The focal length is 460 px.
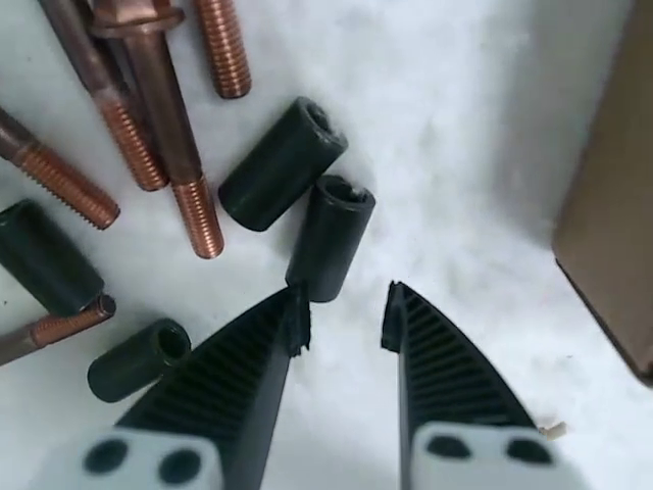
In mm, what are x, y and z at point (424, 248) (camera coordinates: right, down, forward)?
(29, 1, 148)

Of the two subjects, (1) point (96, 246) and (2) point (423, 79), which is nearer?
(2) point (423, 79)

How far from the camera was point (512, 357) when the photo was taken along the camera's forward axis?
6.81 inches

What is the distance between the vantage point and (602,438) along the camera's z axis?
0.649 feet

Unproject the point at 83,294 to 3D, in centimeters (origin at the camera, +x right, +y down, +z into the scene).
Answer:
(-8.1, 1.6, 14.9)

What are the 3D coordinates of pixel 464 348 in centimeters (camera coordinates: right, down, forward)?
(3.0, 2.4, 10.6)

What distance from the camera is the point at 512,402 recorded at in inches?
3.51

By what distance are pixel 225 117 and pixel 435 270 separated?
8.1cm

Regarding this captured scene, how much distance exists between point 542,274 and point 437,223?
0.04 meters

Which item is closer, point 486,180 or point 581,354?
point 486,180

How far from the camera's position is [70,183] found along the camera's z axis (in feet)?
0.44

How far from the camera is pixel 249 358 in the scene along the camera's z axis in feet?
0.34

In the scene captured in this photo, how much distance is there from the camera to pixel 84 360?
0.17m

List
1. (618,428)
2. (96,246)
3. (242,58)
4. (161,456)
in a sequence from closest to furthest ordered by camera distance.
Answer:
(161,456) → (242,58) → (96,246) → (618,428)

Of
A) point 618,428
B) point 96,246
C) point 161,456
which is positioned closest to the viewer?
point 161,456

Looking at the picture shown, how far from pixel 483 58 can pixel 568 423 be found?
15.4cm

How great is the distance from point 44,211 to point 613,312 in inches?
6.39

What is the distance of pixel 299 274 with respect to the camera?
14.6cm

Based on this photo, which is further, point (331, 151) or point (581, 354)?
point (581, 354)

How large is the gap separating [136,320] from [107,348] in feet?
0.06

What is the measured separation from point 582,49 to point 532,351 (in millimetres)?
105

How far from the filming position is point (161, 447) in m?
0.08

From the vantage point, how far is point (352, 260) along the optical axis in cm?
14.6
